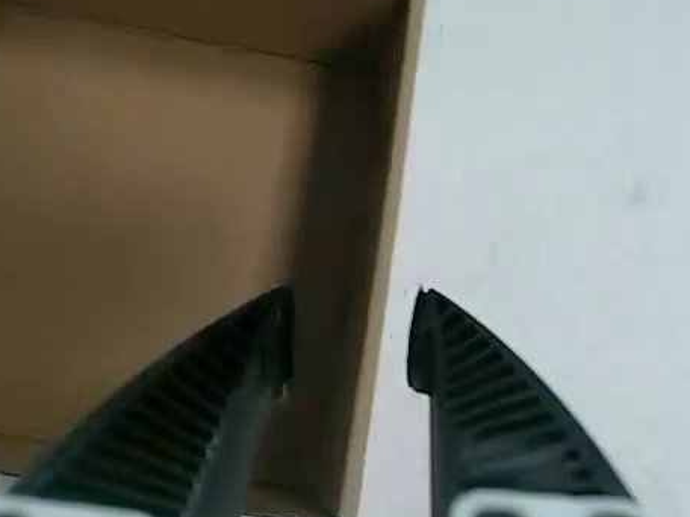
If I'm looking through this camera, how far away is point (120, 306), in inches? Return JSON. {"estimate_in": 9.4}
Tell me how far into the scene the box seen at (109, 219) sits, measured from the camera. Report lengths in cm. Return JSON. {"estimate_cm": 24.7}
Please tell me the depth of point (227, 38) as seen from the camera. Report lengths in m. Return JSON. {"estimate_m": 0.266}
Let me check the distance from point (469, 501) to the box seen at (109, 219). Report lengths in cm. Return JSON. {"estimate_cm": 19.8}
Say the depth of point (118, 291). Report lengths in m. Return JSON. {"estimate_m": 0.240}
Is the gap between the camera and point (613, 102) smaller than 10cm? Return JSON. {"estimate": false}
